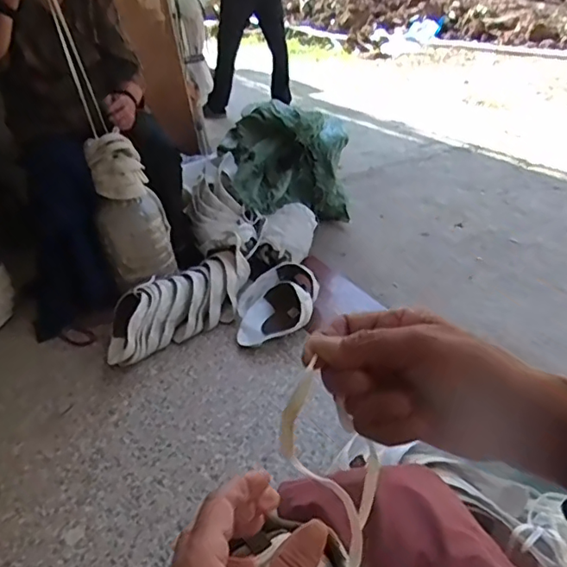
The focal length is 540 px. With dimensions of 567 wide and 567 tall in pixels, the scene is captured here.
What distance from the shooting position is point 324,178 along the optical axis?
1.869 metres

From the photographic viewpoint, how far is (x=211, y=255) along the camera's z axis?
60.17 inches

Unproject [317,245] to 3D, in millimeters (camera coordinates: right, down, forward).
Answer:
(110, -124, 1775)

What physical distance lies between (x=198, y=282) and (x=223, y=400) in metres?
0.370

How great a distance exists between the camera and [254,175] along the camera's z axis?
1.846m

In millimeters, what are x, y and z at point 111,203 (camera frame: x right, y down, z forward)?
(-455, -212, 1433)

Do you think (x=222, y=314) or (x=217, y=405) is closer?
(x=217, y=405)

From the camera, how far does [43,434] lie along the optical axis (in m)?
1.197

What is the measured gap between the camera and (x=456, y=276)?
157.7cm

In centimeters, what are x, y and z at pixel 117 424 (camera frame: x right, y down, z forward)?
(-36.3, 30.8, 118.7)

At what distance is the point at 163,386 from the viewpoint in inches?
50.18

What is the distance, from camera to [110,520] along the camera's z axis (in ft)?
3.252

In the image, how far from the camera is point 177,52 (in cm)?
233.7

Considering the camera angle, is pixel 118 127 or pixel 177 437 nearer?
pixel 177 437

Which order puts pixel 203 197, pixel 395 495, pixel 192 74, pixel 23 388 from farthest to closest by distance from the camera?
pixel 192 74 → pixel 203 197 → pixel 23 388 → pixel 395 495

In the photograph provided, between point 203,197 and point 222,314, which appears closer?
point 222,314

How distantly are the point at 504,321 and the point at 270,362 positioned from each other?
0.639m

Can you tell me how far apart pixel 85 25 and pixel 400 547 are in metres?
1.747

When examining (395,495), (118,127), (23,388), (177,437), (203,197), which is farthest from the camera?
(203,197)

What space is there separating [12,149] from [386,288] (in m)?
1.272

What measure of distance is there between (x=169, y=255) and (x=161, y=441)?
585 mm

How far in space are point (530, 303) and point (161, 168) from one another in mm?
1103

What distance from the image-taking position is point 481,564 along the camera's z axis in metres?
0.412
